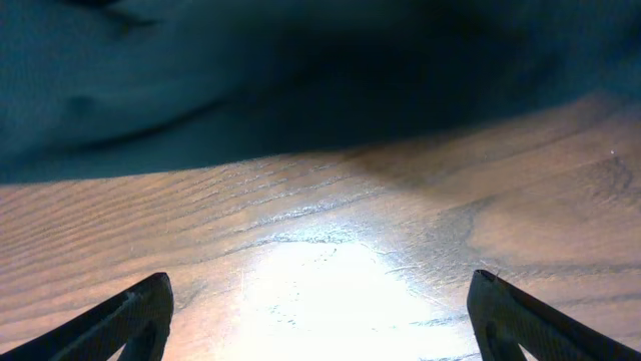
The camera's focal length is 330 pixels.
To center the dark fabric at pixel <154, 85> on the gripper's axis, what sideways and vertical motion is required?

Left: 90 millimetres, up: 44 millimetres.

